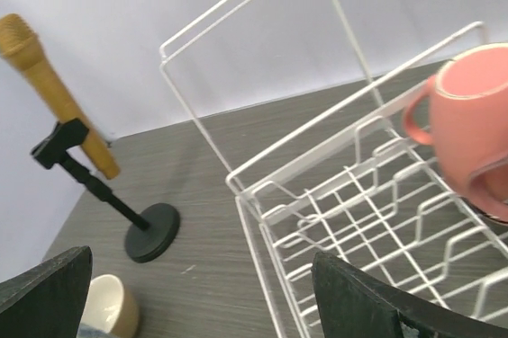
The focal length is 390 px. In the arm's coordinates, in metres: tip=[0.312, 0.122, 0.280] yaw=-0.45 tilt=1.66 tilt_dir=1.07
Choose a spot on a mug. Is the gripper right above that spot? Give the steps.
Mug: at (486, 91)
Where the gripper would land: below the image
Gap right in the image ≈ 0.156 m
Gap up in the image ≈ 0.151 m
Image right, in the arm's axes = (cos(yaw), sin(yaw)) = (cos(-0.45), sin(-0.45)) = (0.900, -0.435)
Image up, in the arm's axes = (-sin(yaw), cos(yaw)) = (0.435, 0.900)
Move = gap right × image right + gap up × image up = 0.156 × (0.900, -0.435) + 0.151 × (0.435, 0.900) = (0.206, 0.068) m
Goal = tip + move = (0.312, 0.122) + (0.206, 0.068) = (0.518, 0.190) m
Distance to move = √(0.206² + 0.068²) = 0.217 m
Lined up (within 0.02 m)? 0.217 ≥ 0.02, so no
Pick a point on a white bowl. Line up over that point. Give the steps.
White bowl: at (121, 309)
Where the gripper would land: below the image
Gap right in the image ≈ -0.262 m
Gap up in the image ≈ 0.171 m
Image right, in the arm's axes = (cos(yaw), sin(yaw)) = (cos(-0.45), sin(-0.45)) = (0.900, -0.435)
Image up, in the arm's axes = (-sin(yaw), cos(yaw)) = (0.435, 0.900)
Move = gap right × image right + gap up × image up = -0.262 × (0.900, -0.435) + 0.171 × (0.435, 0.900) = (-0.161, 0.268) m
Goal = tip + move = (0.312, 0.122) + (-0.161, 0.268) = (0.151, 0.390) m
Distance to move = √((-0.161)² + 0.268²) = 0.313 m
Lined up before the move (within 0.02 m)? 0.313 ≥ 0.02, so no
